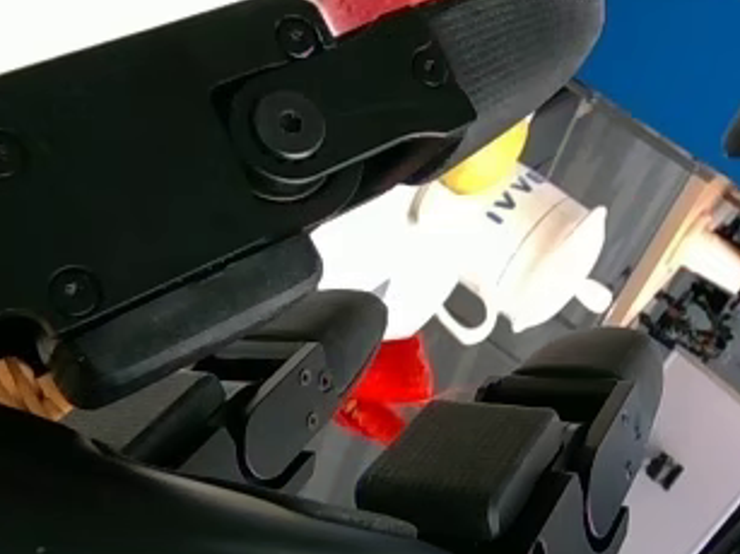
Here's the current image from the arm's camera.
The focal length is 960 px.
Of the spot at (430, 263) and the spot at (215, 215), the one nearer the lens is the spot at (215, 215).
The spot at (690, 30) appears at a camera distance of 1156 mm.
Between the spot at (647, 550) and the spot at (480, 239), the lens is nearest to the spot at (480, 239).
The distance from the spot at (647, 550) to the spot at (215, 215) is 1735 mm.
